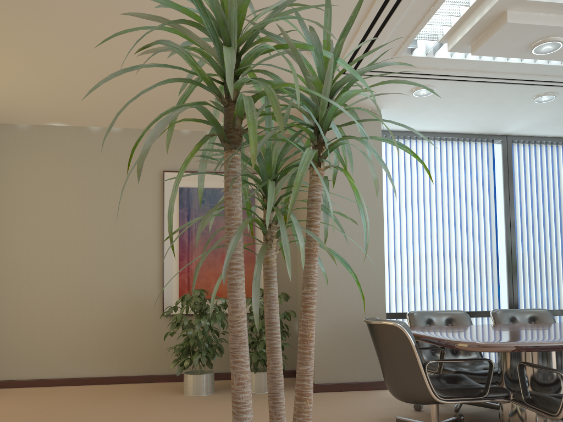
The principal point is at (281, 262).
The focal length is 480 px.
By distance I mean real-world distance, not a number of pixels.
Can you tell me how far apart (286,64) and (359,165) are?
146cm

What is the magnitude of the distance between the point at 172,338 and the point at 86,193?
200 centimetres

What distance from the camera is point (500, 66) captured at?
4336mm

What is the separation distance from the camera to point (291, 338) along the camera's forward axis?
19.6 feet

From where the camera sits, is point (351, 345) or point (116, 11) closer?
point (116, 11)

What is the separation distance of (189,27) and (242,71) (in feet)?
9.10

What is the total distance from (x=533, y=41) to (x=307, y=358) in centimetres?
345

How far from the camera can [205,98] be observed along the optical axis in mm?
4985

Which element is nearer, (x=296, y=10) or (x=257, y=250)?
(x=296, y=10)

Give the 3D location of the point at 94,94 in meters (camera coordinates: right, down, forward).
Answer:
(-1.87, -1.68, 4.84)

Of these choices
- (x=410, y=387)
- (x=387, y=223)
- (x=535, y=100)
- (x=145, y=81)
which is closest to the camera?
(x=410, y=387)

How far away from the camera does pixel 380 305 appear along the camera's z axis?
5.20 meters

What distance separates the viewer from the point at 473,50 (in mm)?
3726

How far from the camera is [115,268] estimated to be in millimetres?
5721

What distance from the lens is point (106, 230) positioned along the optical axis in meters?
5.73

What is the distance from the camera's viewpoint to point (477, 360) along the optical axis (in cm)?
299

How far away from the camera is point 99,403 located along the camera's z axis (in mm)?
4659

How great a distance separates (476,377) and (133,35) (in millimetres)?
3765

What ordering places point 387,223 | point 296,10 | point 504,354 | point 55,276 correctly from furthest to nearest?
point 387,223, point 55,276, point 504,354, point 296,10

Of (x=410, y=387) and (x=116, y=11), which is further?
(x=116, y=11)

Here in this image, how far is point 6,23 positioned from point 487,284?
5.73 m

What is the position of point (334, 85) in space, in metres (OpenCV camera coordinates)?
(0.14, -0.48, 1.30)

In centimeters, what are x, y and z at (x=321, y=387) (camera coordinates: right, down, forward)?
(41, 130, 503)
